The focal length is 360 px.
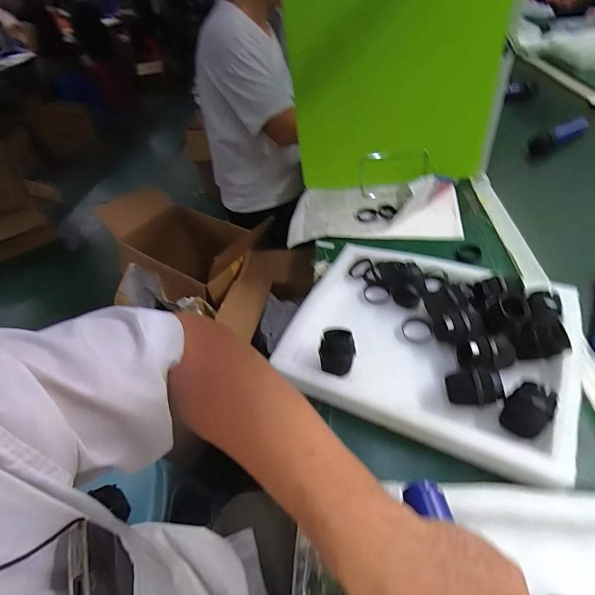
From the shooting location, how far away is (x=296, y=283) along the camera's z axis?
0.979 metres

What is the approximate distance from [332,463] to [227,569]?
1.016 feet

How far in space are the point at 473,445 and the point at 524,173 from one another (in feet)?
2.699

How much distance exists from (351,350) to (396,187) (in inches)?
21.53

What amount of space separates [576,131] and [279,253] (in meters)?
0.848

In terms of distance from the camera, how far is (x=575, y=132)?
950 millimetres

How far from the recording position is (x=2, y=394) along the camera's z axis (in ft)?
0.647

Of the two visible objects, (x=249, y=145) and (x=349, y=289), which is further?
(x=249, y=145)

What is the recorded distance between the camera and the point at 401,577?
0.650 ft

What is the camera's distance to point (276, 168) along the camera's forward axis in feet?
3.994

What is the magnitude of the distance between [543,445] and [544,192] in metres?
0.776

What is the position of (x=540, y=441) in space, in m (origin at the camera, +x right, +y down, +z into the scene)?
(0.261, 0.155, 0.389)

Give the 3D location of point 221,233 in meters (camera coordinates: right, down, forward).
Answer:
(-0.271, -0.228, 1.290)

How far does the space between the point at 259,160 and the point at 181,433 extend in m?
0.856

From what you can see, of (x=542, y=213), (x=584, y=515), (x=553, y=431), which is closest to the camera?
(x=584, y=515)

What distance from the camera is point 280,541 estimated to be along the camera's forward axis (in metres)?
0.507

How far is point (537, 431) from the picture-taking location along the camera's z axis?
393 millimetres

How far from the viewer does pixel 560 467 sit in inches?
14.22

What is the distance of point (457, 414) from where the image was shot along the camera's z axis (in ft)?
1.398

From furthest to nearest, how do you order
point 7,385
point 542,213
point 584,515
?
point 542,213, point 584,515, point 7,385

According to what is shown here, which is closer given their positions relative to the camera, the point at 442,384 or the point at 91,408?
the point at 91,408

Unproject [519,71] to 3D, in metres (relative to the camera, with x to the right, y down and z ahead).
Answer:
(0.705, -0.719, 1.149)

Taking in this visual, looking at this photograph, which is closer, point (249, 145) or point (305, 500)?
point (305, 500)
